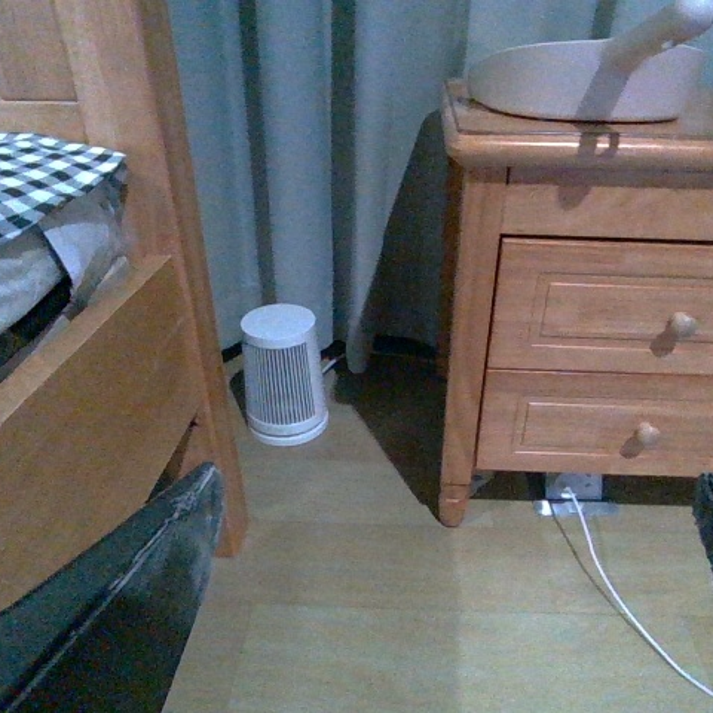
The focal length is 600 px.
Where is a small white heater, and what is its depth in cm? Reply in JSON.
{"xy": [288, 415], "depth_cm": 91.7}
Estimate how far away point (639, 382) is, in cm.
65.7
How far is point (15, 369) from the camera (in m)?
0.373
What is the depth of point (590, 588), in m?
0.714
